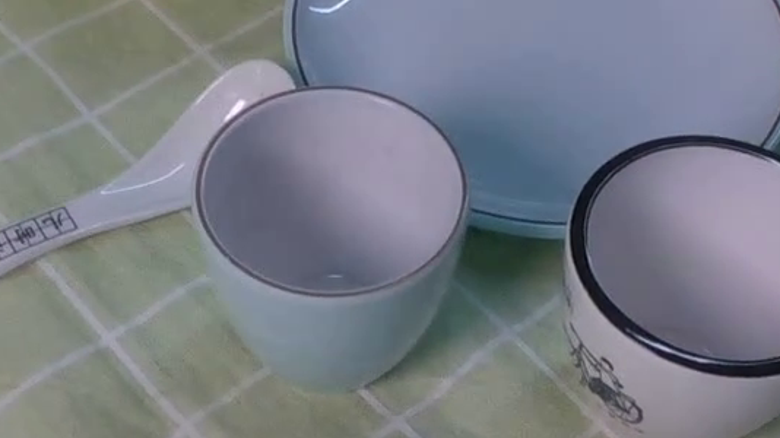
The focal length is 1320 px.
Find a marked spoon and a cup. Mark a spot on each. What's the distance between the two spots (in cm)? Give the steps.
Marked spoon: pixel (154, 186), depth ≈ 42.9 cm
Cup: pixel (329, 174), depth ≈ 37.9 cm
Difference in the image plane ≈ 6.0 cm
Depth difference = 42.9 − 37.9 = 5.0 cm
Straight-line distance = √(difference in the image plane² + depth difference²) = √(6.0² + 5.0²) = 7.8 cm
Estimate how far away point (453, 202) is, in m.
0.35
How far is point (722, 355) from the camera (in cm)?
37.0
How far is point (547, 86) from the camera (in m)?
0.47
